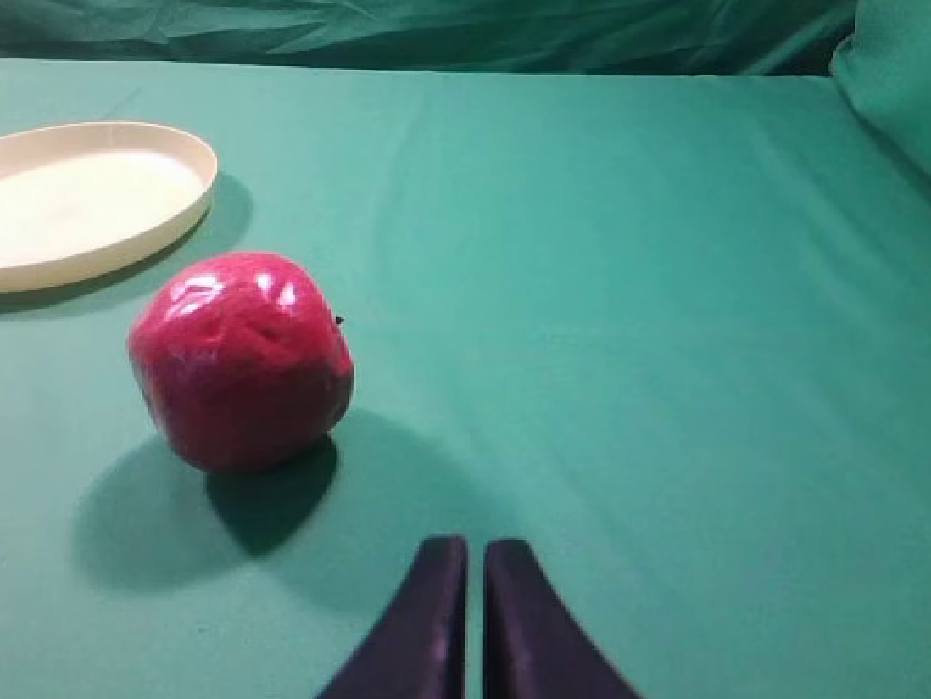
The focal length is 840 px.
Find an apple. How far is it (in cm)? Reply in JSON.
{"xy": [241, 360], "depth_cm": 27.5}
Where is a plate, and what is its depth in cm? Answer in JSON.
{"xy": [65, 201], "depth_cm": 50.7}
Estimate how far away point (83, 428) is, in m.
0.351
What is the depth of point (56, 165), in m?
0.546
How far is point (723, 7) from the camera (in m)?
0.667
